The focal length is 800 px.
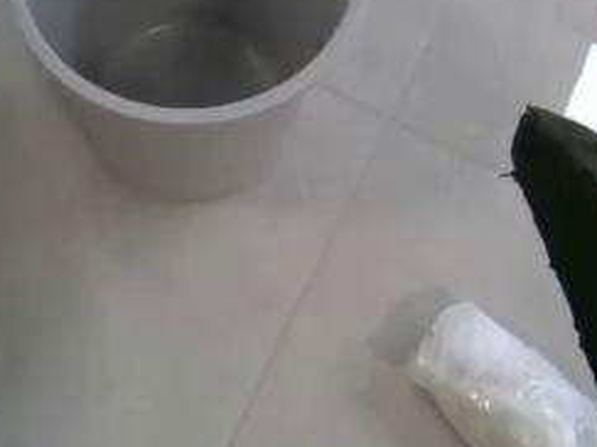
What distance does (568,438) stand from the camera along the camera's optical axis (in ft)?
2.49

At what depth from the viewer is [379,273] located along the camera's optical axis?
32.02 inches

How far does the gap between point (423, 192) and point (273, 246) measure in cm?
16.4

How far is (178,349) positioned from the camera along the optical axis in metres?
0.76

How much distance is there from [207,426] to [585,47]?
57.0 cm

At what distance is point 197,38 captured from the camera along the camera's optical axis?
0.85 m

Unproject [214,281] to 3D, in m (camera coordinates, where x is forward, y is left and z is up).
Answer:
(0.787, 0.084, -0.057)

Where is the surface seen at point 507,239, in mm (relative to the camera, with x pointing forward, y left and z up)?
(841, -202, -14)

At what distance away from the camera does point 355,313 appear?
2.624 feet

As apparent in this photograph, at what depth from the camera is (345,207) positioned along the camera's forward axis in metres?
0.82

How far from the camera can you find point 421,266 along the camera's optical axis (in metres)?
0.82

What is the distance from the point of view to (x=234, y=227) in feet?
2.64

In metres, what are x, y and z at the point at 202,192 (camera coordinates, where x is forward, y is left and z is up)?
(0.767, 0.094, 0.030)

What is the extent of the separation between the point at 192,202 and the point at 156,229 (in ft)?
0.15

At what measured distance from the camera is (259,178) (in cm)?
81.2

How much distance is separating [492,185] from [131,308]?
0.39m

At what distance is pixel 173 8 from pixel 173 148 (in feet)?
0.85

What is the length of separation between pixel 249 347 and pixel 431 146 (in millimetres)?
282
